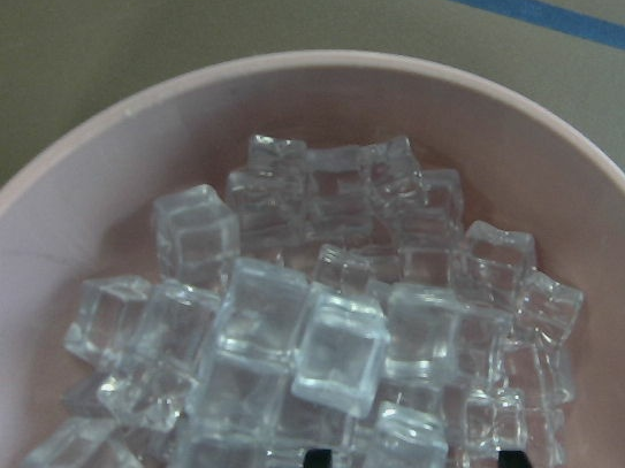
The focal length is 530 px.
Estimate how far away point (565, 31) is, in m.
0.233
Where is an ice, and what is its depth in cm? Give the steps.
Location: (111, 304)
Endpoints: (87, 360), (121, 276)
Size in pixels = √((121 - 87)² + (360 - 276)²) = 91 px
True size ≈ 2.7 cm
Depth = focal length · true size / size in pixels = 530 · 2.7 / 91 = 15.7 cm
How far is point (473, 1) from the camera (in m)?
0.225
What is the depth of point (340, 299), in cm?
15.3
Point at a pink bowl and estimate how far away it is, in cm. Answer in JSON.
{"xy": [75, 208], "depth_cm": 13.4}
